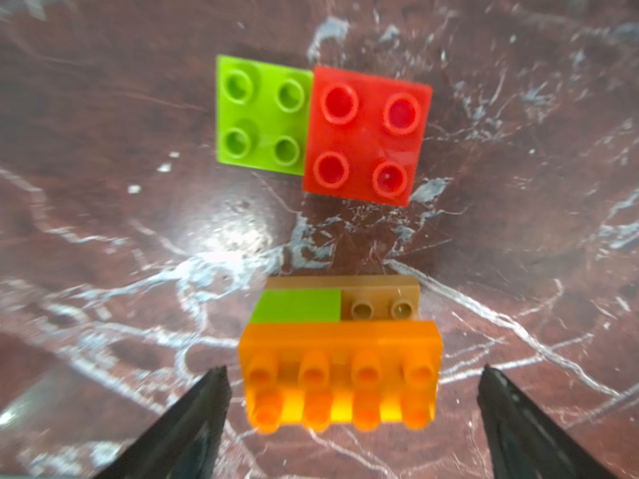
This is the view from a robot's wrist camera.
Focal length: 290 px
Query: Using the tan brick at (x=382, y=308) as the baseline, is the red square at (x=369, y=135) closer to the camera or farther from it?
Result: closer
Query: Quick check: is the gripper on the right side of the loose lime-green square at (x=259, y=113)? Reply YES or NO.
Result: YES
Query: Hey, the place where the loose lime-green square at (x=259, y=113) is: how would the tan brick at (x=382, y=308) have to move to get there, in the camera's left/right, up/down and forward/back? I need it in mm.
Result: 42 millimetres left, 65 millimetres up and 20 millimetres back
